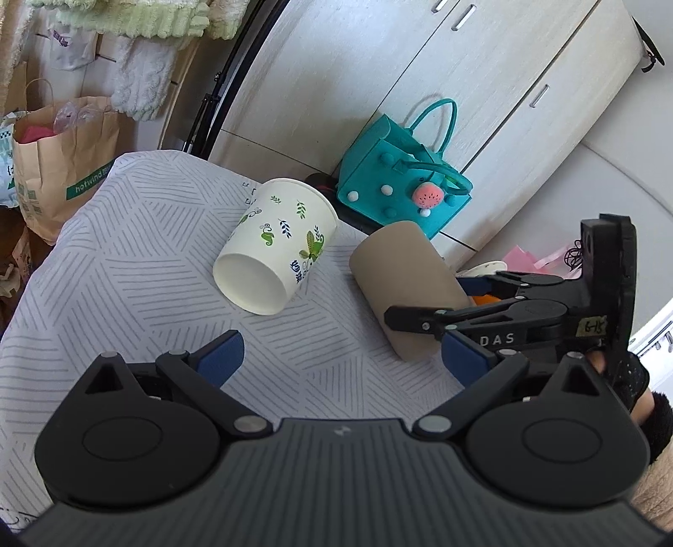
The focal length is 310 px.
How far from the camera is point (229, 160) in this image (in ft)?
2.622

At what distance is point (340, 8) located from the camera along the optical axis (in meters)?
0.556

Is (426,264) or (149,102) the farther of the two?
(149,102)

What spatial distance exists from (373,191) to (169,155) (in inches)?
20.65

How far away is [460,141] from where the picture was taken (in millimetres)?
839

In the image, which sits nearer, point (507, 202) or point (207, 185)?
point (207, 185)

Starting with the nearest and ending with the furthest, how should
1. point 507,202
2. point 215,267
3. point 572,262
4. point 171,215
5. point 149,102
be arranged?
point 215,267 → point 171,215 → point 149,102 → point 572,262 → point 507,202

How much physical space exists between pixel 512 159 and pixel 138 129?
4.004ft

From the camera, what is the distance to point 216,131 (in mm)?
536

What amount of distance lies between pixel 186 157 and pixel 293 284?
186 mm

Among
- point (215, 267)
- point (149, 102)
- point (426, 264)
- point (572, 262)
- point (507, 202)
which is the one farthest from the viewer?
point (507, 202)

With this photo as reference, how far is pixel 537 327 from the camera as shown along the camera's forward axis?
15.3 centimetres

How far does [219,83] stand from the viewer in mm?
832

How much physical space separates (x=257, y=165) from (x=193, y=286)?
706 mm

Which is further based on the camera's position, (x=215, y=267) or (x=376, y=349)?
(x=376, y=349)

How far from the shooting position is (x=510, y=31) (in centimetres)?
59.1

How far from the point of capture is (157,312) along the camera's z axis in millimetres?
162

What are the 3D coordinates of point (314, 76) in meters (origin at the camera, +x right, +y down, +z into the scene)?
(-0.061, -0.444, 0.674)

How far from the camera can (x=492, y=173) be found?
3.052ft

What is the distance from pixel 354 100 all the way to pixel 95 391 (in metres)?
0.807

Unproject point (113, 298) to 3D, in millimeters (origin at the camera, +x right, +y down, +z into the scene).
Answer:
(-132, 23, 147)

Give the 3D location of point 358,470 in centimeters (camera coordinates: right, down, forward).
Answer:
(0.3, 3.7, 4.5)

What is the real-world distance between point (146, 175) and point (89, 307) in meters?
0.132
